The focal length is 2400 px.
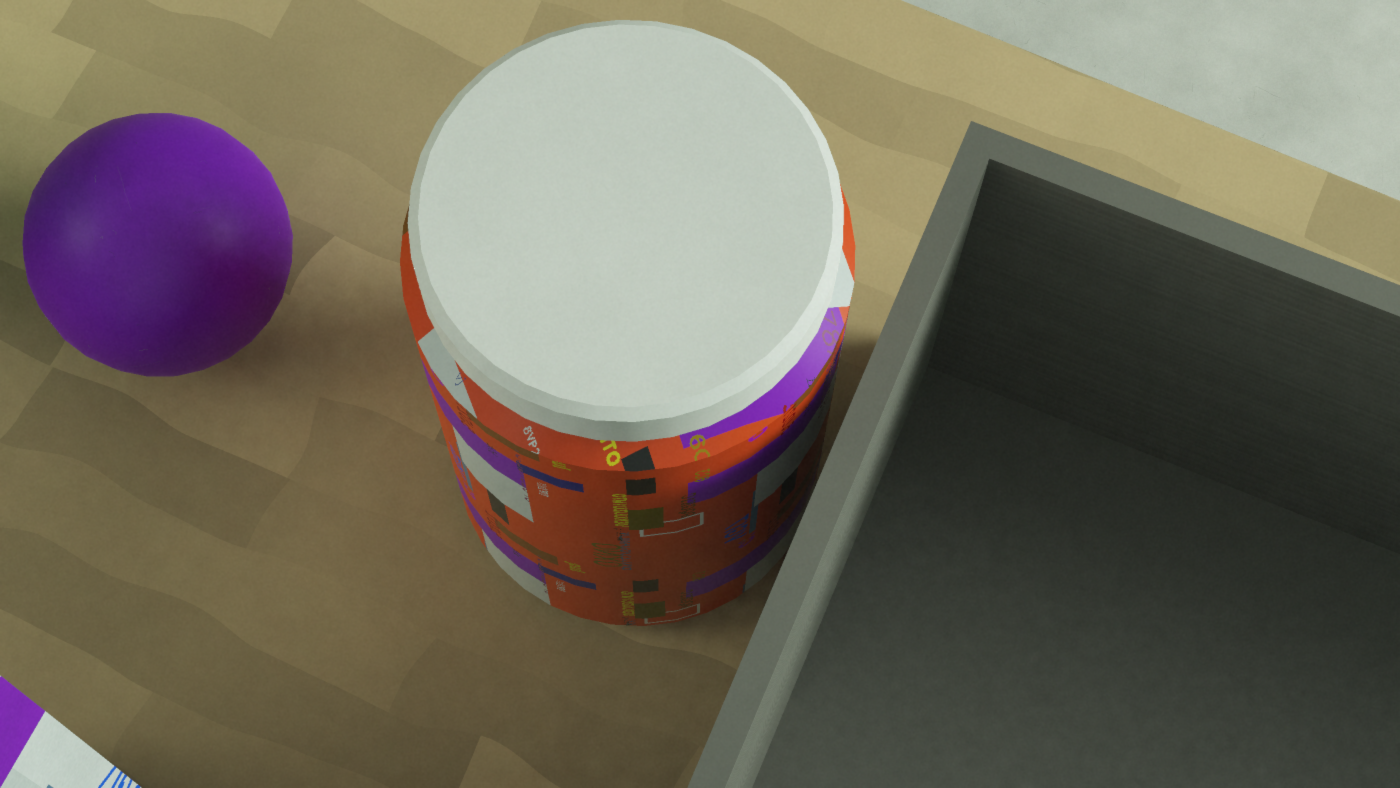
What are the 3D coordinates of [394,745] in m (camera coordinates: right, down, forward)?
(-0.068, 0.078, 0.534)

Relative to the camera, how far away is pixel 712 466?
1.418 feet

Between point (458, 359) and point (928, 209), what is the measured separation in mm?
189

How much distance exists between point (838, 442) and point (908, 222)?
0.155m

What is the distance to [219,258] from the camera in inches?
20.35

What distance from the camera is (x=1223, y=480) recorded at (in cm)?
55.0

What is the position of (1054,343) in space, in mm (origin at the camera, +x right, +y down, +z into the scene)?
(77, -11, 518)

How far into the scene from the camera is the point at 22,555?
547mm

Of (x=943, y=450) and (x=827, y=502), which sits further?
(x=943, y=450)

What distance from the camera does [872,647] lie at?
53.9cm

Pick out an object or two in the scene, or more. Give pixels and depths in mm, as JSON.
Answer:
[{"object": "ball", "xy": [157, 244], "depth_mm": 511}]

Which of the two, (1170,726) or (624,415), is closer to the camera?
(624,415)

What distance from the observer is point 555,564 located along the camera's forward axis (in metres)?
0.499

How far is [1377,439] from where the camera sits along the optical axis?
494mm

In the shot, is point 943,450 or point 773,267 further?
point 943,450

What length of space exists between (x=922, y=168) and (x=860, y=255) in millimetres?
28

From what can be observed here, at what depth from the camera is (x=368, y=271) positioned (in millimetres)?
570

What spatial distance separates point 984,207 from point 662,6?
0.498 ft
